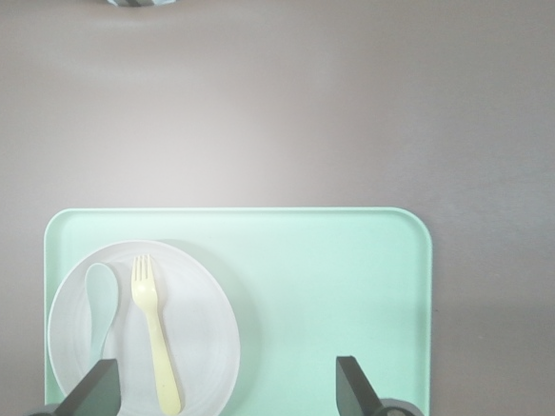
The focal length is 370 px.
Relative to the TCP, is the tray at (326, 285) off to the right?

Yep

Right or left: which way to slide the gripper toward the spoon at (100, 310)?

Left

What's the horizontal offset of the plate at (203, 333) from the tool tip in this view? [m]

Left by 0.035 meters

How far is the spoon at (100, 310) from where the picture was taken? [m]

0.377 meters

